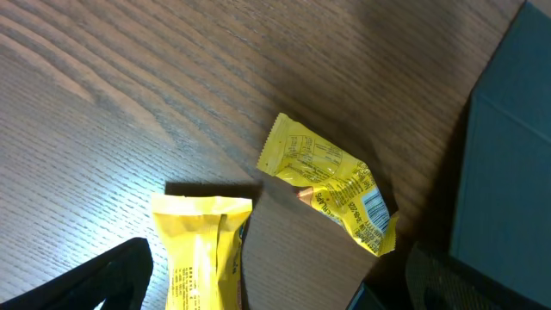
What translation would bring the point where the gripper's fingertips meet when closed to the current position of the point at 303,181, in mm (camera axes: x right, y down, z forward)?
(17, -18, 79)

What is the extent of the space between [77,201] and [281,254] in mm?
147

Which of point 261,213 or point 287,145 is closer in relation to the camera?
point 287,145

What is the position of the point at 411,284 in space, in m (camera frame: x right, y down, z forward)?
(0.045, 0.043, 0.093)

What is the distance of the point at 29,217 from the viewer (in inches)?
7.32

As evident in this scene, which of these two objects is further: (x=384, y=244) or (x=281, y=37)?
(x=281, y=37)

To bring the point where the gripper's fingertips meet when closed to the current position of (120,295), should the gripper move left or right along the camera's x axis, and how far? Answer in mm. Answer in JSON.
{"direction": "left", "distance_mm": 45}

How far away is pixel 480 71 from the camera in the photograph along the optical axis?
20.9 centimetres

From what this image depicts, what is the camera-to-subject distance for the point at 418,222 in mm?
214

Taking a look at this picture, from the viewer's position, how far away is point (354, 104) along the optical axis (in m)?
0.201

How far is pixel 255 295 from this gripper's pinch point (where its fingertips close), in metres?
0.133

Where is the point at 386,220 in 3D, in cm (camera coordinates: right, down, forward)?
(7.0, 4.2, 18.0)

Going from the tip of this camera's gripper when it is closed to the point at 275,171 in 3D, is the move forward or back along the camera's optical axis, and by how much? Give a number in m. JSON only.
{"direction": "forward", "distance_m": 0.066}

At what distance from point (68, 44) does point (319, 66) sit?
16.6cm

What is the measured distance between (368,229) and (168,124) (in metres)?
0.147

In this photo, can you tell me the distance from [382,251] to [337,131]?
85 mm

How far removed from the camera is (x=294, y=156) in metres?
0.166

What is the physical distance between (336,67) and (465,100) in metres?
0.103

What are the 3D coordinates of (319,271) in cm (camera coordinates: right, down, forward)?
(3.2, 8.8, 21.0)

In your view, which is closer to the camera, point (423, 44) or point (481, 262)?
point (481, 262)

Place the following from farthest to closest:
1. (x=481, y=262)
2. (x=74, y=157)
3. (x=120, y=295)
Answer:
(x=74, y=157) → (x=481, y=262) → (x=120, y=295)

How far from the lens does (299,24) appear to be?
193 millimetres

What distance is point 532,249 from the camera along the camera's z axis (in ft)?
0.574

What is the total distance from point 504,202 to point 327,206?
117mm

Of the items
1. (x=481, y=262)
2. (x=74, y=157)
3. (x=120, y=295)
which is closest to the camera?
(x=120, y=295)

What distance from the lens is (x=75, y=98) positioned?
7.18 inches

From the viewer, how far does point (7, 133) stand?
0.591 ft
